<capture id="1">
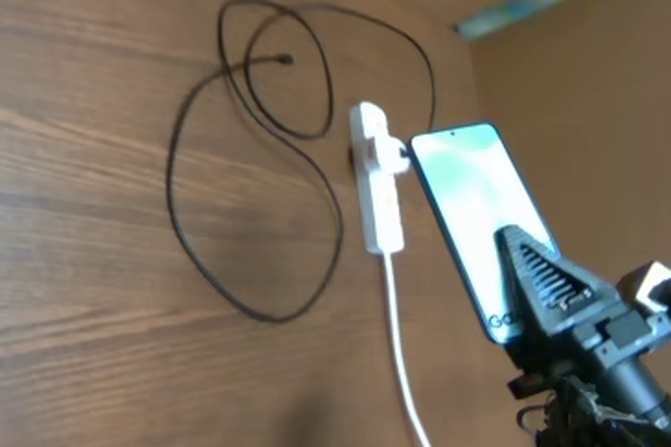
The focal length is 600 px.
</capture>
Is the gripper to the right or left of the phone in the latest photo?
Left

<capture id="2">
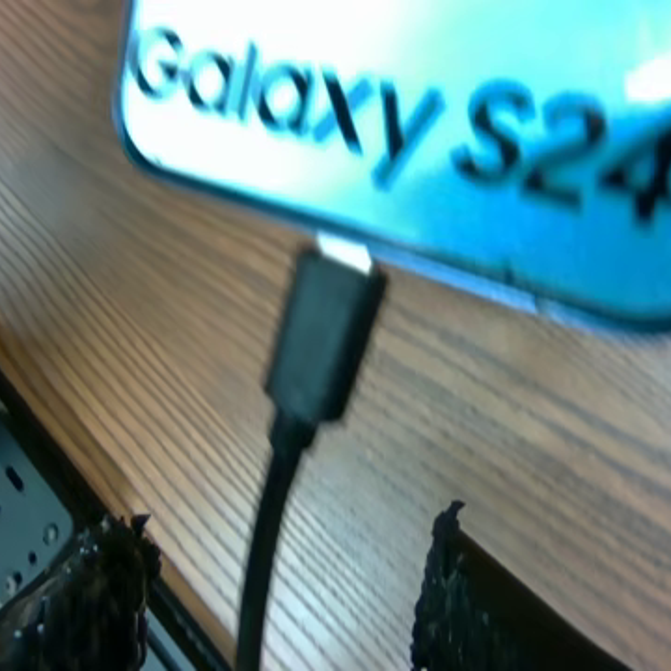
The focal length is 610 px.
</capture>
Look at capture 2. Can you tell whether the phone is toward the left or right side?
Right

